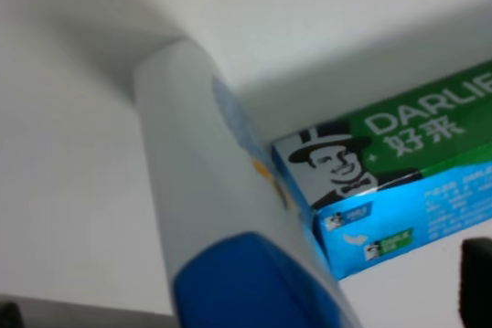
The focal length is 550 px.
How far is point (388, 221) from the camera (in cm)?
22.3
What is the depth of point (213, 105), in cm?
17.1
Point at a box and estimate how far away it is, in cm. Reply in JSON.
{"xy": [411, 169], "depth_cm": 21.9}
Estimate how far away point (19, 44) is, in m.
0.202
